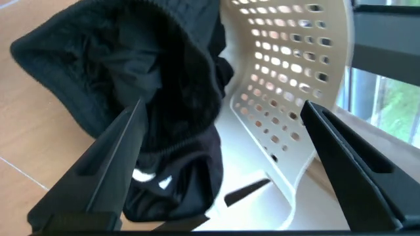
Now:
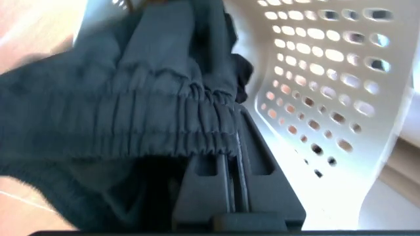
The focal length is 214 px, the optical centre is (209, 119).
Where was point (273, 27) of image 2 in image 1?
[256, 41]
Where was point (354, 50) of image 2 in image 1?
[309, 65]
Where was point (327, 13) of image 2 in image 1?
[295, 36]
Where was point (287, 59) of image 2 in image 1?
[262, 69]
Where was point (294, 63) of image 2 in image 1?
[266, 72]
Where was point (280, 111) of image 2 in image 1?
[250, 109]
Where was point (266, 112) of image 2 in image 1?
[239, 109]
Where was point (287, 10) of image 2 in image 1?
[268, 29]
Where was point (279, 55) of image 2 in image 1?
[256, 65]
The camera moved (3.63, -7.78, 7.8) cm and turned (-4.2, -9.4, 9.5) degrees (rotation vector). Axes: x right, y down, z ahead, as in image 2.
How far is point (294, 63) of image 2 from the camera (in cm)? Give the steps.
Match in image 1: (266, 72)
Lens distortion: small
With the camera's turn undone = (266, 72) rotated by (4.2, 9.4, -9.5) degrees = (296, 39)
Parallax in y = 39 - 63 = -24 px
Pixels from centre = 39 - 119 = -80 px
Depth = (focal length * move down - pixels from centre * move ahead) / parallax = (214 * (-7.78) - (-80) * 7.8) / (-24) = (-1664.92 - (-624)) / (-24) = -1040.92 / (-24) = 43.4 cm
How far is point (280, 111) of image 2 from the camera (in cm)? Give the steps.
Match in image 1: (250, 109)
Lens distortion: small
With the camera's turn undone = (250, 109) rotated by (4.2, 9.4, -9.5) degrees = (285, 82)
Parallax in y = 82 - 111 = -29 px
Pixels from centre = 82 - 119 = -37 px
Depth = (focal length * move down - pixels from centre * move ahead) / parallax = (214 * (-7.78) - (-37) * 7.8) / (-29) = (-1664.92 - (-288.6)) / (-29) = -1376.32 / (-29) = 47.5 cm
